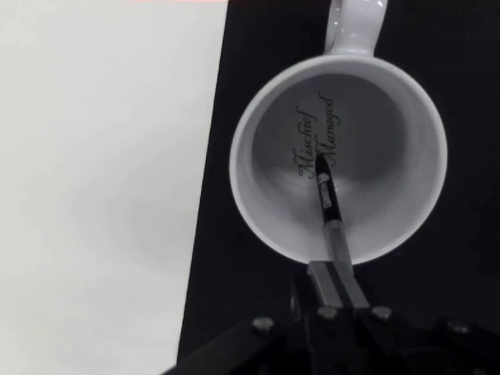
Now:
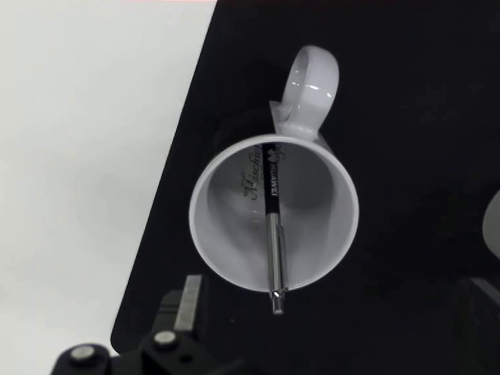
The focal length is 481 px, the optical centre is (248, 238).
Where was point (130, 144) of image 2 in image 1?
[165, 141]
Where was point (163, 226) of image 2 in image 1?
[215, 230]
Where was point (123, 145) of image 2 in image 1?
[159, 145]
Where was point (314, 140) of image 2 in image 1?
[370, 57]
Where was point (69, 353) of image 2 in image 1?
on the gripper
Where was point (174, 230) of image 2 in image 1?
[228, 233]
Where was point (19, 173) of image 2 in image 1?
[58, 194]
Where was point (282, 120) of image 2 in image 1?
[326, 51]
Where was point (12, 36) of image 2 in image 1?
[30, 46]
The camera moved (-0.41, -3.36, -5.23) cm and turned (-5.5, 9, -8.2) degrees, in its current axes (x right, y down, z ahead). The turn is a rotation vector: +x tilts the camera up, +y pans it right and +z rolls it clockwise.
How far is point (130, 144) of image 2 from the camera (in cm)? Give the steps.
Same point in image 1: (165, 141)
Lens distortion: small
Without the rotation = (165, 141) rotated by (5.5, -9, 8.2) degrees = (101, 70)
Disparity in y = 70 - 144 = -74 px
Pixels from centre = 70 - 238 = -168 px
Depth = (focal length * move down - pixels from centre * move ahead) / disparity = (481 * (-3.36) - (-168) * (-5.23)) / (-74) = (-1616.16 - 878.64) / (-74) = -2494.8 / (-74) = 33.7 cm
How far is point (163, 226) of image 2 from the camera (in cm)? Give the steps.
Same point in image 1: (215, 230)
Lens distortion: small
Without the rotation = (215, 230) rotated by (5.5, -9, 8.2) degrees = (142, 173)
Disparity in y = 173 - 226 = -53 px
Pixels from centre = 173 - 238 = -65 px
Depth = (focal length * move down - pixels from centre * move ahead) / disparity = (481 * (-3.36) - (-65) * (-5.23)) / (-53) = (-1616.16 - 339.95) / (-53) = -1956.11 / (-53) = 36.9 cm
